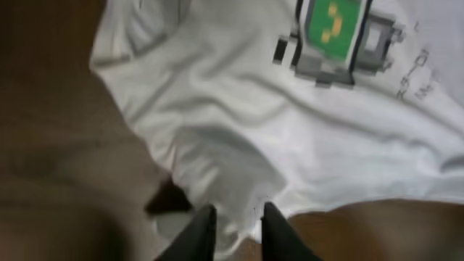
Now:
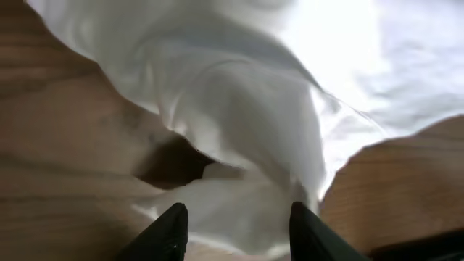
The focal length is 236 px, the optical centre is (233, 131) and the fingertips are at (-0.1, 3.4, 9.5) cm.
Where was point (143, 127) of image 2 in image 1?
[158, 176]
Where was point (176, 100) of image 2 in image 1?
[185, 168]
